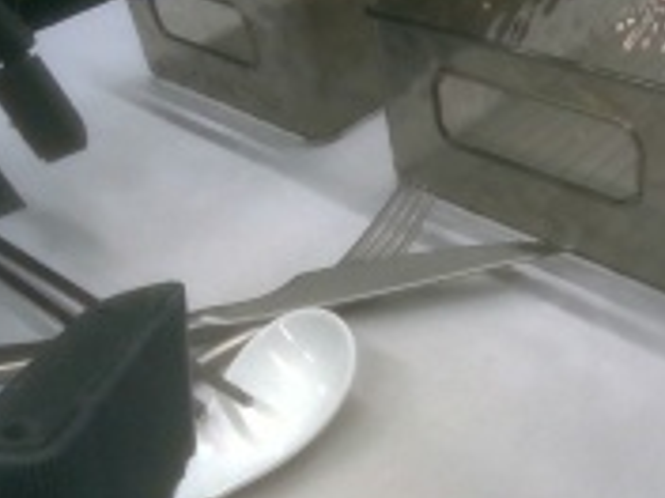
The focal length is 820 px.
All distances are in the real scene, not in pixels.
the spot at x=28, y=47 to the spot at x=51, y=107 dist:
2.4 centimeters
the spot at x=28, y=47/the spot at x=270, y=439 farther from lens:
The spot at x=28, y=47
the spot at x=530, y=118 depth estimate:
30.1 centimeters
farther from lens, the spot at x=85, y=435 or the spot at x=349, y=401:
The spot at x=349, y=401
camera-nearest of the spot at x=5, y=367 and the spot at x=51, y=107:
The spot at x=5, y=367
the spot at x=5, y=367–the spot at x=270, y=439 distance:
10.8 centimeters
